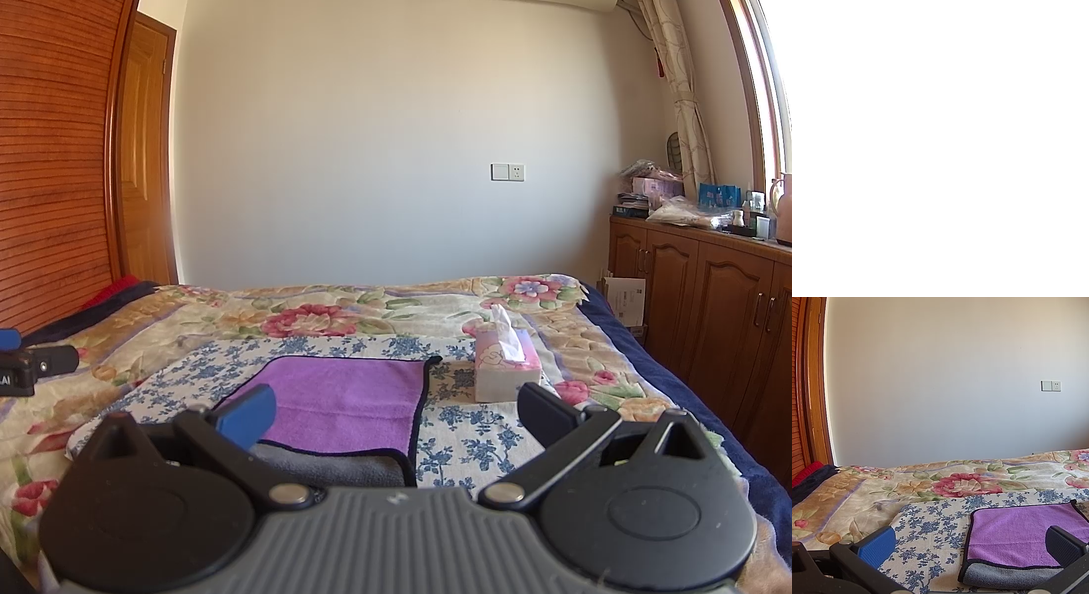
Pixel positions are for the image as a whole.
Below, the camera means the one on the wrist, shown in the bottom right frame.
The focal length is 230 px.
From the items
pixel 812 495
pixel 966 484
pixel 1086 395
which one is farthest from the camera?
pixel 1086 395

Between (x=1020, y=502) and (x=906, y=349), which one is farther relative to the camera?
(x=906, y=349)

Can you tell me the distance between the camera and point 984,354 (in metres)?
1.696

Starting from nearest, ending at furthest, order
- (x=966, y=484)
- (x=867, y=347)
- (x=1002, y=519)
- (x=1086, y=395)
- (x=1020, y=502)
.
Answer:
(x=1002, y=519) < (x=1020, y=502) < (x=966, y=484) < (x=1086, y=395) < (x=867, y=347)

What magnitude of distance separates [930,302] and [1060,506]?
1796mm

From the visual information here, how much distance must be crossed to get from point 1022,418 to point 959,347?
741 millimetres

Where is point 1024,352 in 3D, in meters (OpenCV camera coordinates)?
(0.629, -0.752, 1.650)

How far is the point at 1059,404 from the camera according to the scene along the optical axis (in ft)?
5.513

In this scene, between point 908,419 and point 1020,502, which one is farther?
point 908,419

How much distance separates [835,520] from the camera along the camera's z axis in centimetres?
61.9

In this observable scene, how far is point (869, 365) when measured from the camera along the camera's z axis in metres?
1.808

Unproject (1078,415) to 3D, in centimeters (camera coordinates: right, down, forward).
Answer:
(112.0, -27.5, 167.0)

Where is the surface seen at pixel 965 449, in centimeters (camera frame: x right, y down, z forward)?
(19.7, 3.2, 184.3)

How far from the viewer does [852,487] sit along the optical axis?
2.781 feet

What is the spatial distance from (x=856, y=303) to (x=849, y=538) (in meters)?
1.999

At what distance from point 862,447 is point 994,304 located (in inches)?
63.42

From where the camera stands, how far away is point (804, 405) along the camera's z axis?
3.010 ft

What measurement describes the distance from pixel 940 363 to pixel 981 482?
1186 millimetres

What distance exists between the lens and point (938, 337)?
1710mm

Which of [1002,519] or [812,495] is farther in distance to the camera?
[812,495]

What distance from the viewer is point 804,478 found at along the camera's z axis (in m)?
0.852

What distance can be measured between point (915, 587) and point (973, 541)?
0.539ft

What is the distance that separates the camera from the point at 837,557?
8.0 cm
